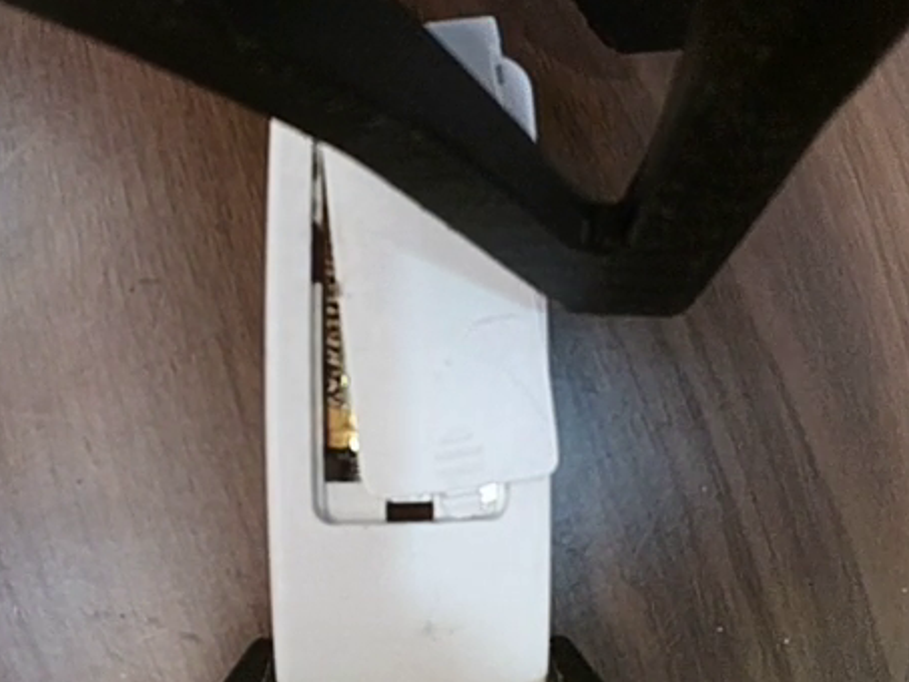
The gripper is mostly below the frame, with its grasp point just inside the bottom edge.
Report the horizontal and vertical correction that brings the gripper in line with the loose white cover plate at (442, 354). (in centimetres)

That's 0 centimetres right and 5 centimetres up.

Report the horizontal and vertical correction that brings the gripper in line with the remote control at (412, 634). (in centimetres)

That's 0 centimetres left and 2 centimetres up.

